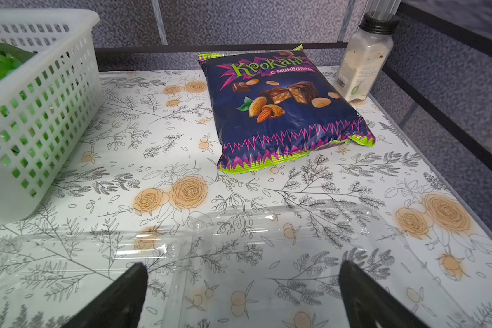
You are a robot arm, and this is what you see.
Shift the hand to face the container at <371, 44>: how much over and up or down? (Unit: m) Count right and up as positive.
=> (+0.174, +0.101)
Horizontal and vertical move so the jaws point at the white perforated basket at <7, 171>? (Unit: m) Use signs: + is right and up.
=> (-0.183, +0.012)
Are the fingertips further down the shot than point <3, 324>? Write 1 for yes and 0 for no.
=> 0
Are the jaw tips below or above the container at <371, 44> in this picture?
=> below
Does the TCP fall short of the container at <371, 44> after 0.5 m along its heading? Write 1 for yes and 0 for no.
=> 0
